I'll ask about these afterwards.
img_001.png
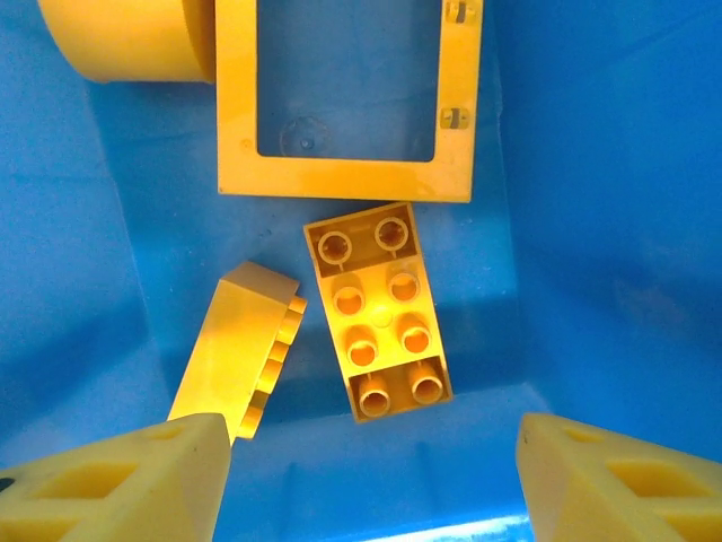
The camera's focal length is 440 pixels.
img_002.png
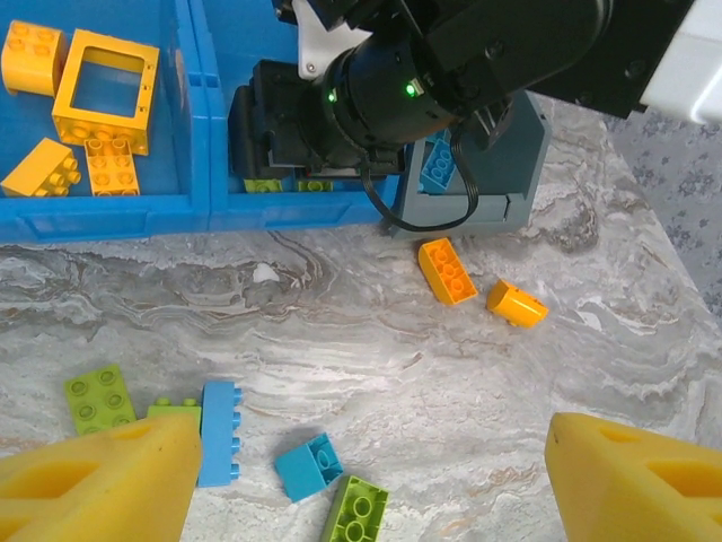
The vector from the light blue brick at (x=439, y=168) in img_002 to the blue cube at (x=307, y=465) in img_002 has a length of 31.8cm.
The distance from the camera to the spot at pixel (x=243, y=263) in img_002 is 36.9cm.
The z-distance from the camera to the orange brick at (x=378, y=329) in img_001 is 13.1cm.
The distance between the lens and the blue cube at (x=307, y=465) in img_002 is 29.4cm.
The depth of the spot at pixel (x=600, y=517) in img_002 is 7.3cm.
